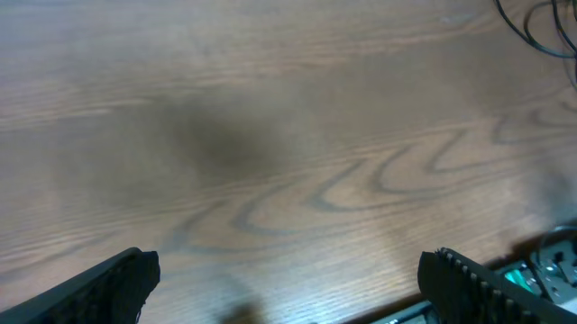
| the spot at (489, 123) camera depth | 50.1 centimeters. |
| dist the spot at (254, 145) to the spot at (114, 208) | 21.0 centimeters. |
| distance camera to the spot at (339, 13) | 54.8 centimeters. |
| deeper of the spot at (190, 278) and the spot at (537, 241) | The spot at (537, 241). |
| camera range to the spot at (114, 208) | 39.1 centimeters. |
| the spot at (97, 154) range from camera | 41.3 centimeters. |
